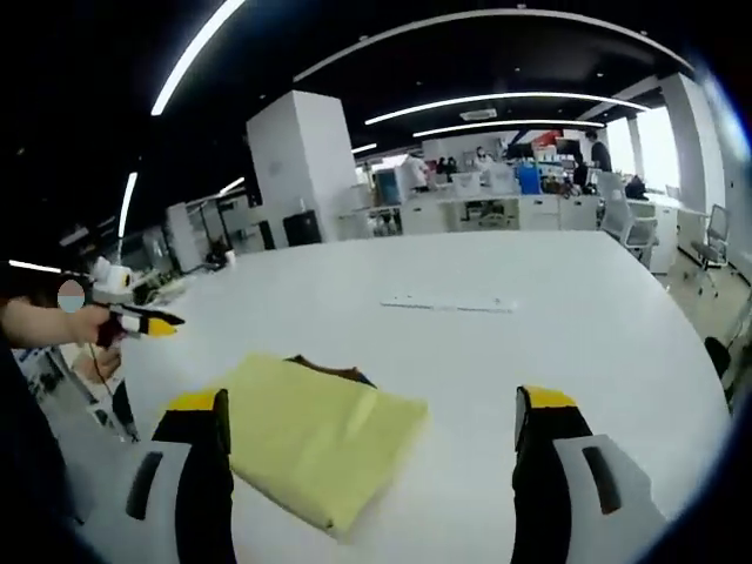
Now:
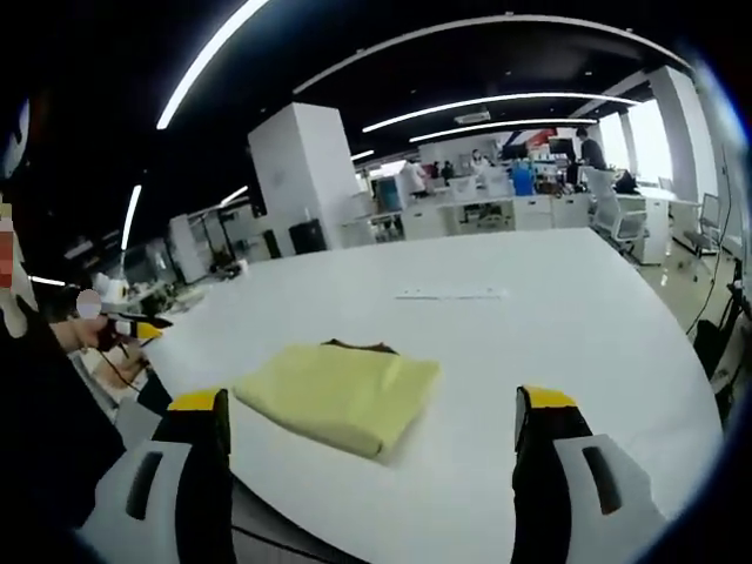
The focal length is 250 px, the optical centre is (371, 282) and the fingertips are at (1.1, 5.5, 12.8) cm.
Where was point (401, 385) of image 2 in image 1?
[374, 429]
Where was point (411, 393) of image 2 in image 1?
[386, 444]
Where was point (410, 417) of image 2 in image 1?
[379, 484]
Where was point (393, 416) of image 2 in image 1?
[355, 481]
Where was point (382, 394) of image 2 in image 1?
[347, 441]
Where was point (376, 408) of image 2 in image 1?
[336, 462]
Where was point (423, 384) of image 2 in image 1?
[403, 434]
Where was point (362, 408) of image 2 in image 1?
[316, 460]
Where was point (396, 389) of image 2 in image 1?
[367, 434]
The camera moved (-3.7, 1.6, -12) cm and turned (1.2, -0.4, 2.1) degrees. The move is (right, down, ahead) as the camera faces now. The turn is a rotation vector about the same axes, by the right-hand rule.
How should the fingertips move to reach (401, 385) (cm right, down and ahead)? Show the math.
Match in image 1: (374, 429)
Lens distortion: too large to triangulate
Depth ~ 36.4 cm
Right of the camera ~ 4.7 cm
Down from the camera ~ 16.2 cm
From the fingertips = (right, down, depth) - fingertips = (4.7, 16.2, 36.4) - (1.1, 5.5, 12.8) = (3.6, 10.7, 23.6) cm
Would closing now pinch that exact spot? no
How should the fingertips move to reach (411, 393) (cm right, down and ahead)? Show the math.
Match in image 1: (386, 444)
Lens distortion: too large to triangulate
Depth ~ 34.6 cm
Right of the camera ~ 6.1 cm
Down from the camera ~ 16.6 cm
From the fingertips = (right, down, depth) - fingertips = (6.1, 16.6, 34.6) - (1.1, 5.5, 12.8) = (5.0, 11.1, 21.8) cm
Would closing now pinch that exact spot? no
